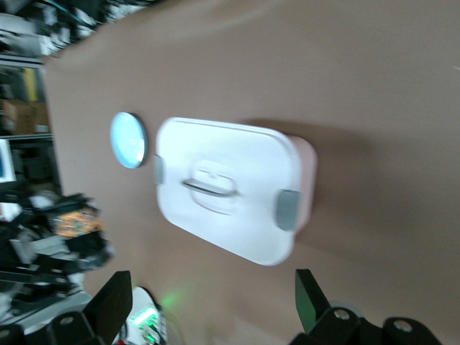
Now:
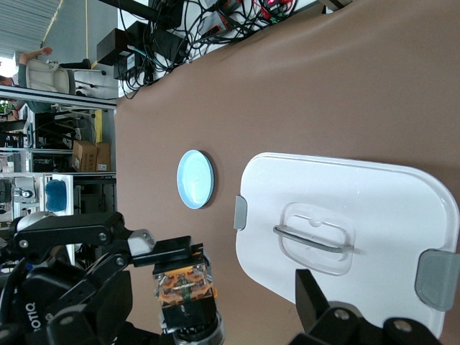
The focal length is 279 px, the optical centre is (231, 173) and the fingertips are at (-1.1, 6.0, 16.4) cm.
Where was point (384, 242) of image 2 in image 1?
[256, 187]
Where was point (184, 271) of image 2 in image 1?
[76, 215]
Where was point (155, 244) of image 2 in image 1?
[59, 199]
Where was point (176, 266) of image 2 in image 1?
[68, 212]
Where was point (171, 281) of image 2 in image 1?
[68, 222]
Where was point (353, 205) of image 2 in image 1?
[237, 160]
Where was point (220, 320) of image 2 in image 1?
[107, 245]
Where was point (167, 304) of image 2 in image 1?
[68, 237]
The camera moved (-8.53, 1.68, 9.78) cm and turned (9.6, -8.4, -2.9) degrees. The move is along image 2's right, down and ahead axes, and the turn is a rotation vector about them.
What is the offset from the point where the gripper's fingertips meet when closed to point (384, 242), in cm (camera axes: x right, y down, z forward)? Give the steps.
In image 1: (256, 187)
Lens distortion: small
Without the rotation = (256, 187) rotated by (-9.6, 8.4, 2.9) degrees = (297, 238)
Parallax in x = 297 - 384 = -87 px
Pixels from centre = 297 - 231 = 66 px
Depth = (focal length * move right - pixels from centre * move ahead) / parallax = (279 * (-8.53) - 66 * 9.78) / (-87) = (-2379.87 - 645.48) / (-87) = -3025.35 / (-87) = 34.8 cm
Right of the camera ~ 19.3 cm
Down from the camera ~ 8.7 cm
Offset = (right, down, depth) - fingertips = (19.3, 8.7, 34.8) - (-1.1, 6.0, 16.4) = (20.4, 2.7, 18.4) cm
Is that point where the fingertips would close? no
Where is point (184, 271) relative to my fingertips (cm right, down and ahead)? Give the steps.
In image 1: (76, 215)
Lens distortion: small
Without the rotation = (76, 215) rotated by (-9.6, 8.4, 2.9) degrees = (118, 253)
Parallax in x = 118 - 184 = -66 px
Pixels from centre = 118 - 231 = -113 px
Depth = (focal length * move right - pixels from centre * move ahead) / parallax = (279 * (-8.53) - (-113) * 9.78) / (-66) = (-2379.87 - (-1105.14)) / (-66) = -1274.73 / (-66) = 19.3 cm
Right of the camera = (x - centre x) * depth / focal length = (184 - 231) * 19.3 / 279 = -3.3 cm
Down from the camera = (y - centre y) * depth / focal length = (271 - 173) * 19.3 / 279 = 6.8 cm
Offset = (right, down, depth) - fingertips = (-3.3, 6.8, 19.3) - (-1.1, 6.0, 16.4) = (-2.2, 0.8, 2.9) cm
Is that point where the fingertips would close? no
